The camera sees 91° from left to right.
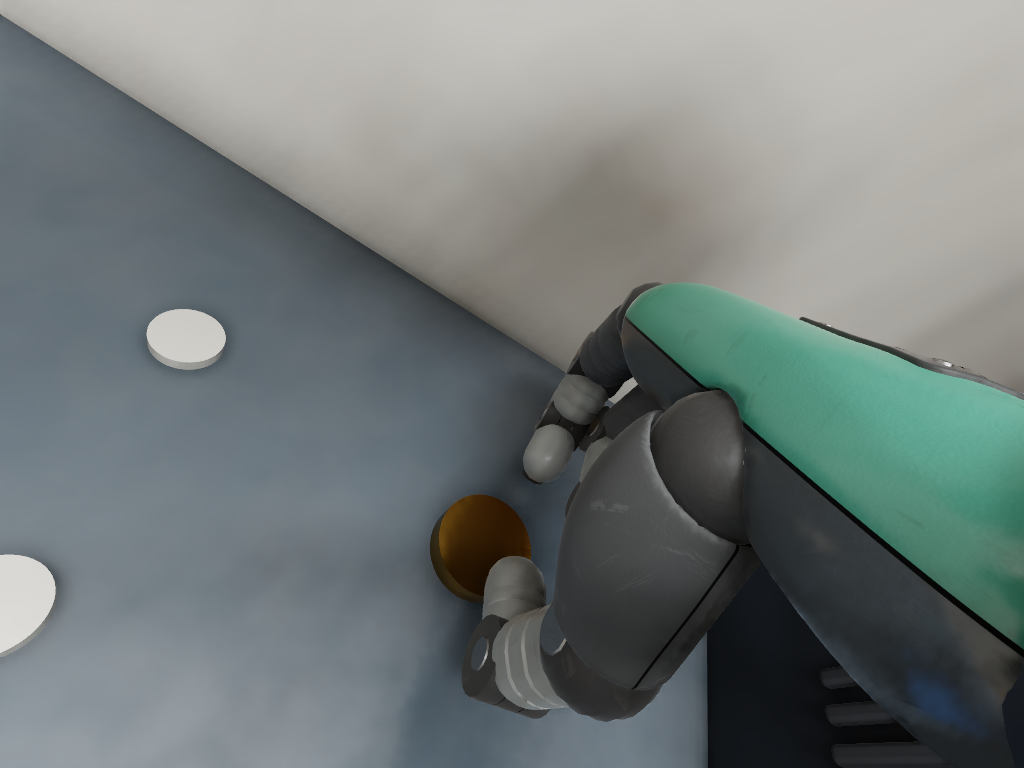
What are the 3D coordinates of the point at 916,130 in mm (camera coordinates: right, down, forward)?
(147, -92, 181)

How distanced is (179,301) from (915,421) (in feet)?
0.80

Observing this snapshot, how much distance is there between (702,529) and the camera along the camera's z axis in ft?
0.30

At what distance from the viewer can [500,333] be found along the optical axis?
295mm

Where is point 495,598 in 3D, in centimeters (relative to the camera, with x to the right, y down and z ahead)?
(-0.5, 7.0, 16.3)

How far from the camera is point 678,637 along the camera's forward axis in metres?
0.10

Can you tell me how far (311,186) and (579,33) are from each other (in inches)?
6.09

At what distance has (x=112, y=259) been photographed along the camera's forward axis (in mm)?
204

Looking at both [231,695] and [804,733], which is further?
[804,733]

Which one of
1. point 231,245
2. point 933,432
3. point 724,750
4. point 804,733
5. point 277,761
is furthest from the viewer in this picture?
point 231,245

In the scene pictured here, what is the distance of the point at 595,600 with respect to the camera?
0.339 feet

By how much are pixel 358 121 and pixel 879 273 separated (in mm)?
244

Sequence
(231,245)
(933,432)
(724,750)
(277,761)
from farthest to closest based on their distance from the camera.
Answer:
(231,245)
(724,750)
(277,761)
(933,432)

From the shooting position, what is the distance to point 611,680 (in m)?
0.11

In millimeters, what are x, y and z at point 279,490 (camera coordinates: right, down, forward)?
(-87, 40, 187)

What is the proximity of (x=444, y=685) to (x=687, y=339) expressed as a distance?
14.9 centimetres

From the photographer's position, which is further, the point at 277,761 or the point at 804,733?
the point at 804,733

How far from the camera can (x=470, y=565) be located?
19.7 cm

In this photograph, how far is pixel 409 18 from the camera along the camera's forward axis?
20.0 centimetres

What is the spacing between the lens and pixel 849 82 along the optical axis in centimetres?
17.7

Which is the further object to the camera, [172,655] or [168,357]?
[168,357]

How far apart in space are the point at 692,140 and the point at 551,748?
24.1 cm
